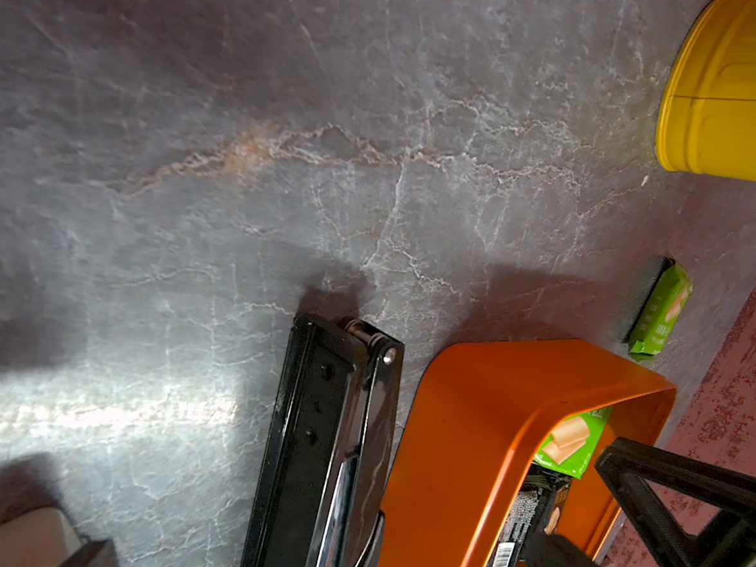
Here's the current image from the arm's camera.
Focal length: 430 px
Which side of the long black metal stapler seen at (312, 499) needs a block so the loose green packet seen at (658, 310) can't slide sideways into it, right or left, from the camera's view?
Right.

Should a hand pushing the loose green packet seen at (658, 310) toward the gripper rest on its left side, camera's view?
No.

